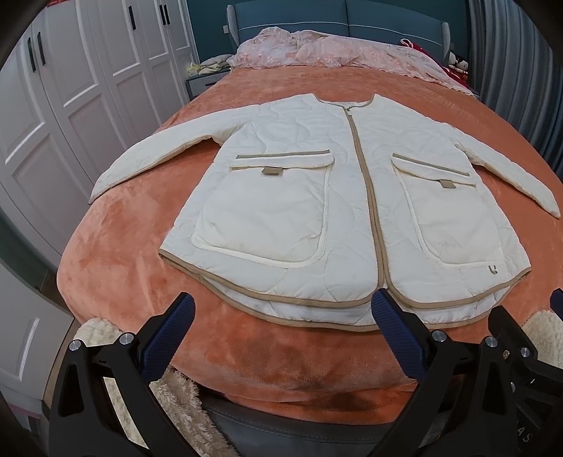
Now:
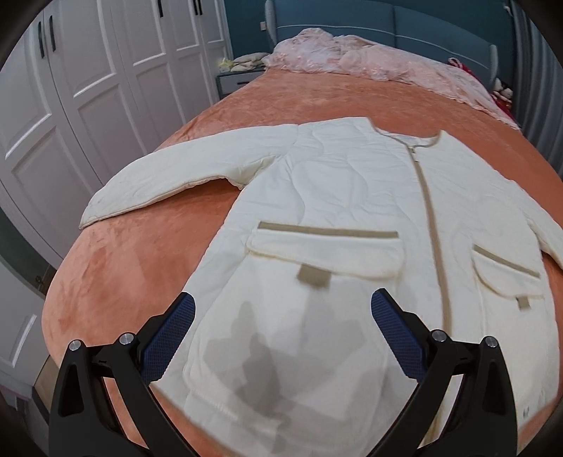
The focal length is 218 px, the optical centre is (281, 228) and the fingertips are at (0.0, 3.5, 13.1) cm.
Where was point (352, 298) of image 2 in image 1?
[297, 177]
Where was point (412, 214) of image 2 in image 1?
[342, 142]
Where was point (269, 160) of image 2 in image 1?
[240, 125]
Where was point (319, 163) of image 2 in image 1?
[275, 123]
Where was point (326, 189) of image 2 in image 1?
[280, 135]
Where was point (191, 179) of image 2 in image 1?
[187, 141]
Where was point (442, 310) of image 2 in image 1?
[365, 183]
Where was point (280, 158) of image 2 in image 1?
[248, 124]
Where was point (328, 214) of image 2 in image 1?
[282, 147]
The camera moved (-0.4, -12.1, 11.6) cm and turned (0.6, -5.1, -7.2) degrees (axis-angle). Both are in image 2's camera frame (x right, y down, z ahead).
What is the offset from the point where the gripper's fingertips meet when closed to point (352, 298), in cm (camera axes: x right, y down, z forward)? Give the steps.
Same point in image 1: (297, 177)
Lens distortion: small
Corrected for the turn = (297, 177) rotated by (-0.6, 5.1, 7.2) degrees = (323, 182)
Parallax in y = 182 − 298 = -116 px
Pixels from centre = 182 − 228 = -46 px
Depth = (focal length × move down − pixels from centre × move ahead) / parallax = (218 × (-12.1) − (-46) × 11.6) / (-116) = (-2637.8 − (-533.6)) / (-116) = -2104.2 / (-116) = 18.1 cm
Right of the camera ≈ 6.3 cm
Down from the camera ≈ 6.3 cm
From the fingertips = (right, down, depth) − fingertips = (6.3, 6.3, 18.1) − (0.0, 3.5, 13.1) = (6.3, 2.8, 5.0) cm
Between the fingers? no
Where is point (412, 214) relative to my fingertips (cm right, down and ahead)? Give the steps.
Same point in image 1: (342, 142)
Lens distortion: too large to triangulate
Depth by eye ≈ 24.1 cm
Right of the camera ≈ 16.7 cm
Down from the camera ≈ -1.9 cm
From the fingertips = (right, down, depth) − fingertips = (16.7, -1.9, 24.1) − (0.0, 3.5, 13.1) = (16.7, -5.4, 11.0) cm
Between the fingers? no
